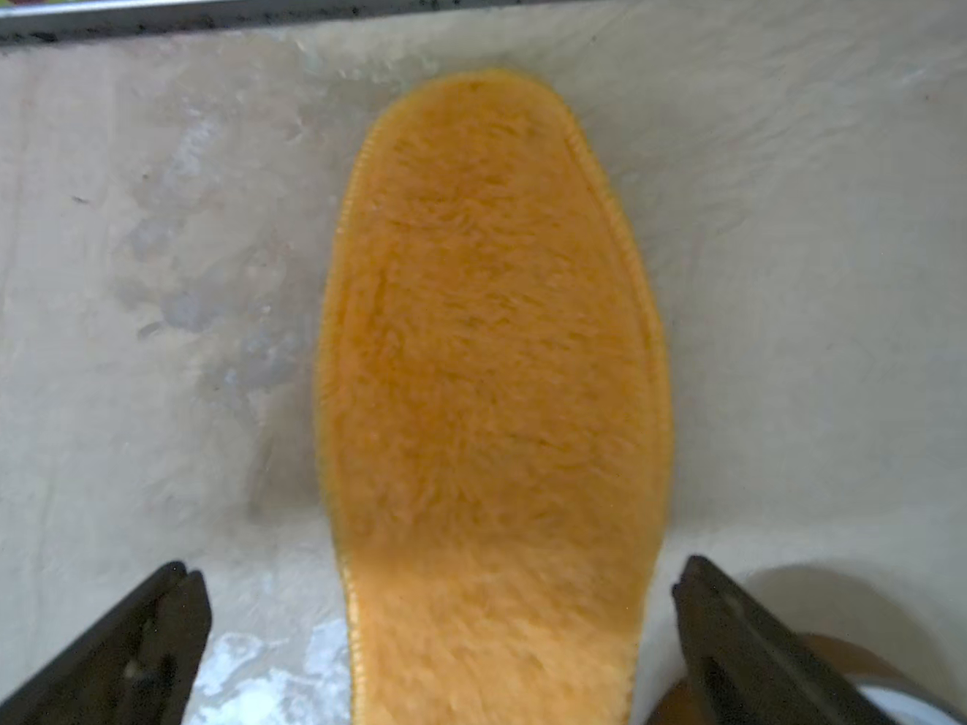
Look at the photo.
**Vertically, in the tool's frame, how far is it from the tool tip's line to the fuzzy orange insole @ [476, 251]? Answer in millimeters.**
51 millimeters up.

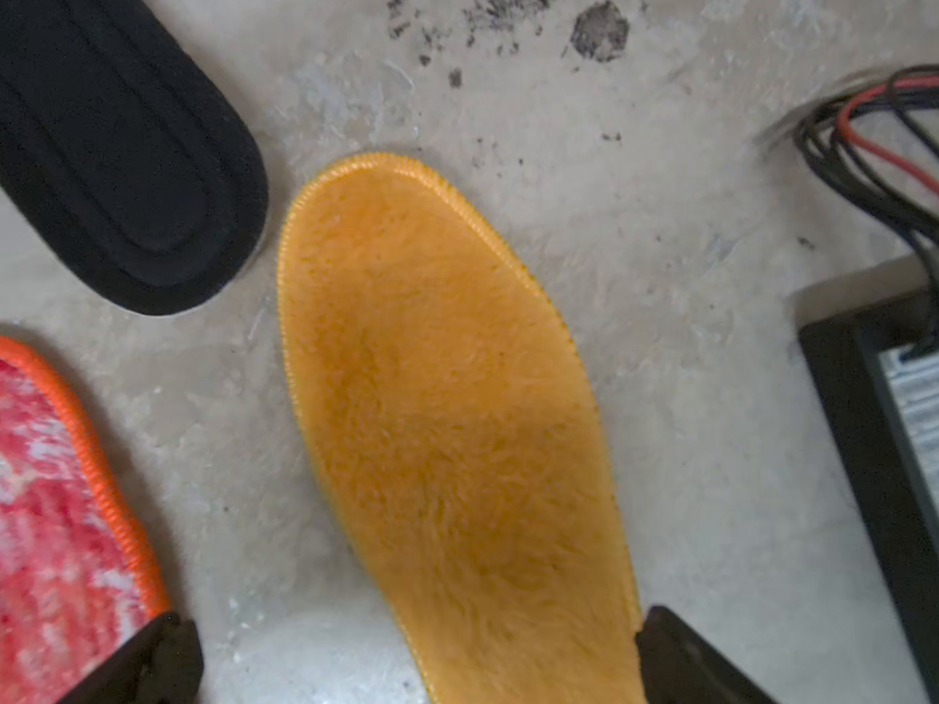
**Vertically, in the tool's frame, how far is it from the tool tip's line to the orange insole @ [446, 413]? Answer in millimeters.**
21 millimeters up.

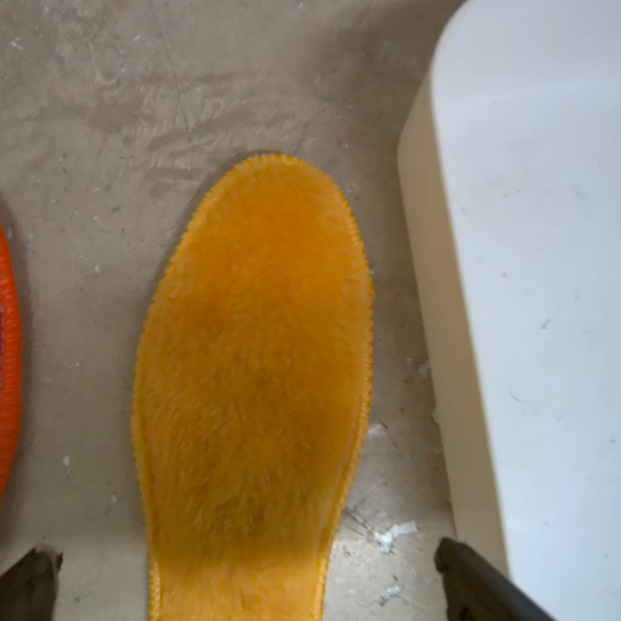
**Vertically, in the tool's frame, how far is it from the tool tip's line to the fuzzy orange insole @ [253, 371]? Answer in millimeters.**
22 millimeters up.

